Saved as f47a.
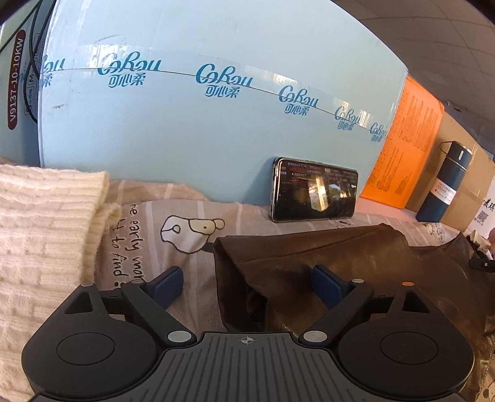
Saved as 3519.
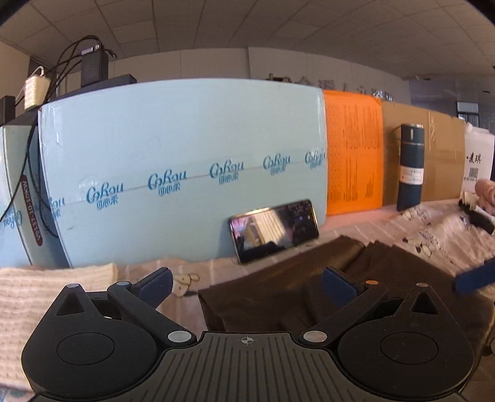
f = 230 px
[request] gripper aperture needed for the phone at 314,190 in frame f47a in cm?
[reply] 7.3
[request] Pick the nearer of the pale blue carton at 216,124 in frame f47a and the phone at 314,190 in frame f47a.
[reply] pale blue carton
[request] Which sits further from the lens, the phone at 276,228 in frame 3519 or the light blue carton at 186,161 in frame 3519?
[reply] phone
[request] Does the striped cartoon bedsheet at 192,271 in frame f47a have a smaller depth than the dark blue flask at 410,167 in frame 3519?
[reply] Yes
